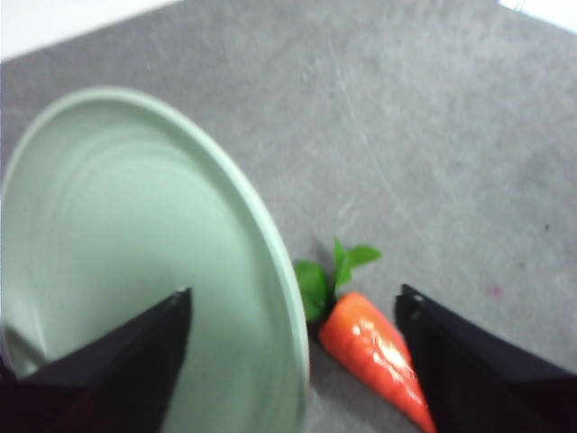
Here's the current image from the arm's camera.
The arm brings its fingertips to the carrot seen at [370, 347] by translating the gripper 2 inches right, 3 inches down and 3 inches forward.
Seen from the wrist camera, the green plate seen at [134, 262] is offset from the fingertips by 3 inches left.
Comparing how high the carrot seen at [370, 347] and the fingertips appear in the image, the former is lower.
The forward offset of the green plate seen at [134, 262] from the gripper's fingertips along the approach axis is 2 inches.
